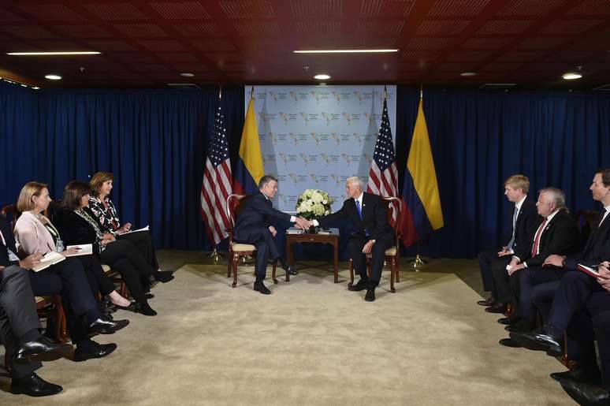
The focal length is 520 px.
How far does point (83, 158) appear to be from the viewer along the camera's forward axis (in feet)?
30.1

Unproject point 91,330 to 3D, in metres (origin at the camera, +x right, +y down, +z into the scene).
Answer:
(-1.74, 1.04, 4.27)

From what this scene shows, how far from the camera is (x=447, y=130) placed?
28.4 ft

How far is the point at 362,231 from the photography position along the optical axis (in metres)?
6.43

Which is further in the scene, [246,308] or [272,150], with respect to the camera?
[272,150]

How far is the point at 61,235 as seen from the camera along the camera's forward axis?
4.71 meters

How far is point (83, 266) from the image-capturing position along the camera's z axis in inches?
181

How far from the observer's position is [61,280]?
4086 millimetres

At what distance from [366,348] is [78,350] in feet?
7.25

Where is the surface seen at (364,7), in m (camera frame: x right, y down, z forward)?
(0.51, -1.66, 4.46)

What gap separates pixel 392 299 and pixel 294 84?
13.4ft

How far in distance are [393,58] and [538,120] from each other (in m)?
3.54

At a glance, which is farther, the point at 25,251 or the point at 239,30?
the point at 239,30

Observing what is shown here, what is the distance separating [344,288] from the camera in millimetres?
6391

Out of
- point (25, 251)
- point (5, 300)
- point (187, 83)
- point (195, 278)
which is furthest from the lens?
point (187, 83)

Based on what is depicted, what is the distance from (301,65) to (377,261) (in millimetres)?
2765

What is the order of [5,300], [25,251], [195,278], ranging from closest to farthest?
[5,300] < [25,251] < [195,278]

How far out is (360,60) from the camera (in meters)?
6.53

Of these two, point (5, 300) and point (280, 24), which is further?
point (280, 24)

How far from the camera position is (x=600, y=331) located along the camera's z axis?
10.5ft

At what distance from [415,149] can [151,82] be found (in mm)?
4297

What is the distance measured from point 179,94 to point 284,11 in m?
4.87

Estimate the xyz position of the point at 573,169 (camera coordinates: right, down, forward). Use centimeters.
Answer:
(440, -54, 860)
